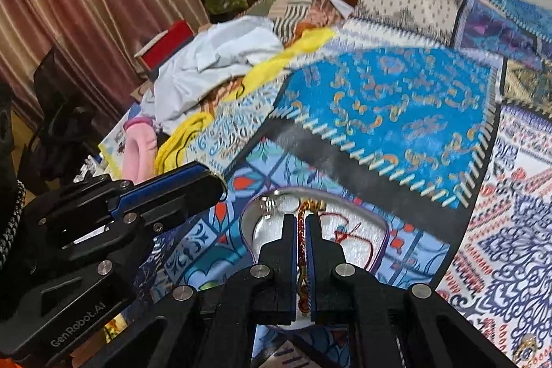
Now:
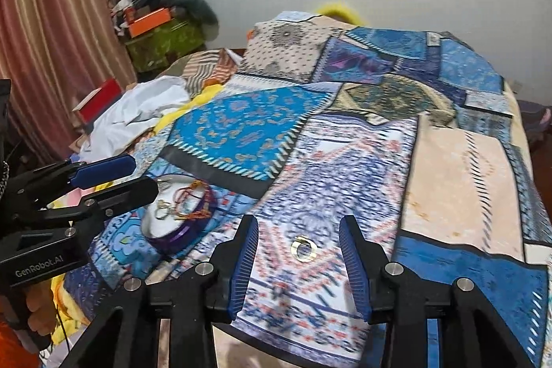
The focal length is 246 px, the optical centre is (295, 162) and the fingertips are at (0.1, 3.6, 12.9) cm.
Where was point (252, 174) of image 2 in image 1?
[434, 194]
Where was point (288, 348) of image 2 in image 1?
out of view
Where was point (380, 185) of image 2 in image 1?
out of view
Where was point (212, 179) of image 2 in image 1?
[369, 192]
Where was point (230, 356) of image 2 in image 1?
out of view
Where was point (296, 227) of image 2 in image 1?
[524, 323]
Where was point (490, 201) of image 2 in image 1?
out of view
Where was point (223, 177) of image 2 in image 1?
[388, 191]
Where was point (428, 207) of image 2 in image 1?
out of view
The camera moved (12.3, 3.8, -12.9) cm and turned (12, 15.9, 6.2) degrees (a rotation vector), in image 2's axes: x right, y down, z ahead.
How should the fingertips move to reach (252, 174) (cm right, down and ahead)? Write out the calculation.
Same point in image 1: (434, 194)
Lens distortion: too large to triangulate
Estimated depth ~ 31.8 cm
Right of the camera = (x - centre x) * depth / focal length = (252 - 295) * 31.8 / 246 = -5.6 cm
Down from the camera = (y - centre y) * depth / focal length = (174 - 162) * 31.8 / 246 = 1.6 cm
From the fingertips = (right, down, depth) - fingertips = (-5.6, 1.6, 31.8) - (0.1, 3.6, 12.9) = (-5.7, -2.0, 18.9) cm
If I closed now, would that point be between the fingertips? no
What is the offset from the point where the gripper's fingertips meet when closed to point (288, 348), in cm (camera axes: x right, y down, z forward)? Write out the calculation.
Same point in image 1: out of view, so can't triangulate
Estimated depth ~ 12.8 cm
Right of the camera ~ -0.5 cm
Down from the camera ~ 12.3 cm
From the fingertips = (right, down, depth) - fingertips = (-0.5, 12.3, 12.8) - (0.1, 3.6, 12.9) = (-0.6, 8.7, -0.1) cm
If I closed now, would that point be between the fingertips? no
